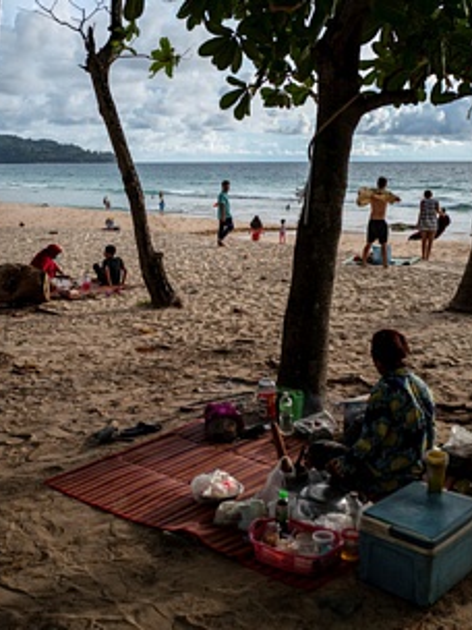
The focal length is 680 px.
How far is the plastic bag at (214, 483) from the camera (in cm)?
372.9
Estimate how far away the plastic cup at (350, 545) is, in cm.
318.4
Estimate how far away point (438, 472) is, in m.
3.010
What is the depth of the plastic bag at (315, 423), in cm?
470.7
